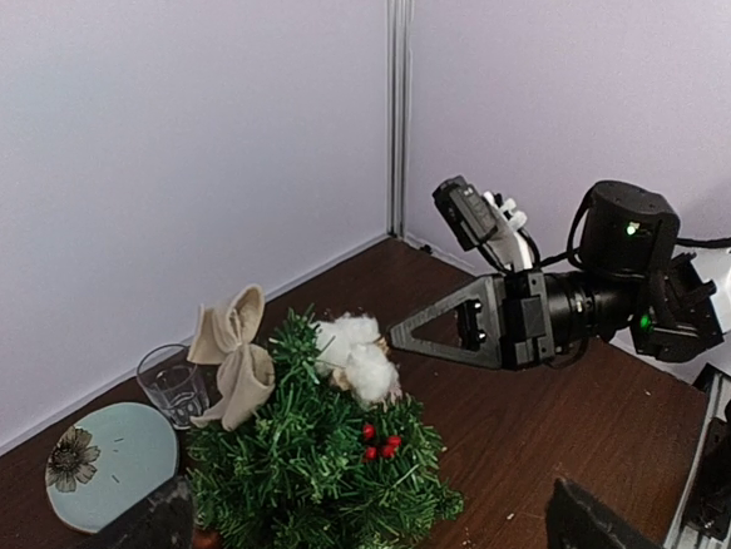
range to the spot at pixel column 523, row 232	28.8 cm
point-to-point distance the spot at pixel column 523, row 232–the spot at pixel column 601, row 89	41.6 cm
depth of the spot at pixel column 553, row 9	51.6 cm
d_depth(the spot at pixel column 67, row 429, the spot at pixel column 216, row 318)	21.7 cm
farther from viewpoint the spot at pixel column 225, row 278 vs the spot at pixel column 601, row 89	the spot at pixel column 225, row 278
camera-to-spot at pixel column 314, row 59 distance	64.0 cm
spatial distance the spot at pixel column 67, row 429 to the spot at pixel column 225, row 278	35.7 cm
